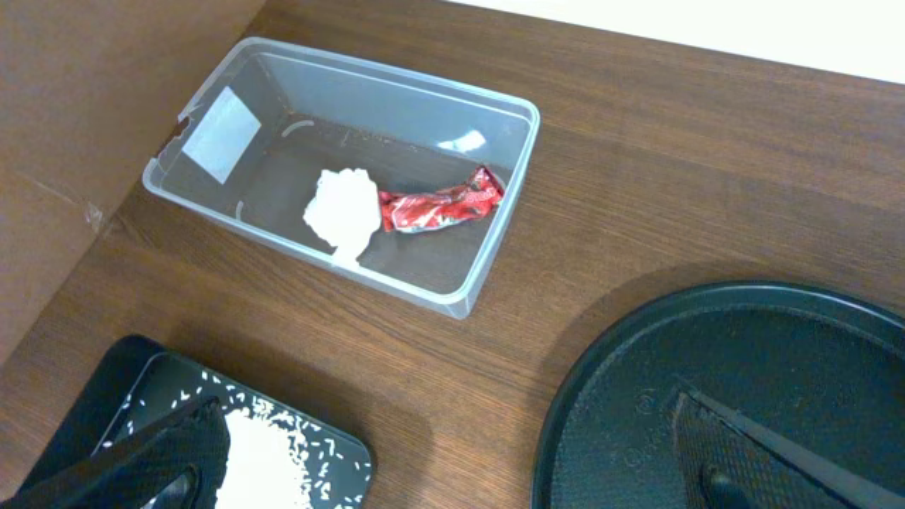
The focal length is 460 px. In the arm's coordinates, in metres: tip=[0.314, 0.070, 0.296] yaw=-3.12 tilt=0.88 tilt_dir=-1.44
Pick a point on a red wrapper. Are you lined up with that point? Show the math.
Red wrapper: pixel (429, 211)
Spot straight below the gripper: (502, 448)
Error right in the picture: about -0.060 m
Error up in the picture: about 0.205 m
Picture right, in the arm's axes = (cos(yaw), sin(yaw)) = (cos(-3.12), sin(-3.12)) = (-1.000, -0.022)
Picture up, in the arm's axes = (-sin(yaw), cos(yaw)) = (0.022, -1.000)
Move = error right * picture right + error up * picture up = -0.060 * (-1.000, -0.022) + 0.205 * (0.022, -1.000) = (0.065, -0.204) m
Goal = tip + move = (0.314, 0.070) + (0.065, -0.204) = (0.379, -0.134) m
Length of the move = sqrt(0.065^2 + (-0.204)^2) = 0.214 m
Lined up (within 0.02 m)? 0.214 >= 0.02, so no
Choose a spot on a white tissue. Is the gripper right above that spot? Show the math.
White tissue: pixel (344, 207)
Spot straight below the gripper: (502, 448)
Error right in the picture: about -0.143 m
Error up in the picture: about 0.215 m
Picture right, in the arm's axes = (cos(yaw), sin(yaw)) = (cos(-3.12), sin(-3.12)) = (-1.000, -0.022)
Picture up, in the arm's axes = (-sin(yaw), cos(yaw)) = (0.022, -1.000)
Move = error right * picture right + error up * picture up = -0.143 * (-1.000, -0.022) + 0.215 * (0.022, -1.000) = (0.148, -0.212) m
Goal = tip + move = (0.314, 0.070) + (0.148, -0.212) = (0.462, -0.142) m
Length of the move = sqrt(0.148^2 + (-0.212)^2) = 0.259 m
Lined up (within 0.02 m)? 0.259 >= 0.02, so no
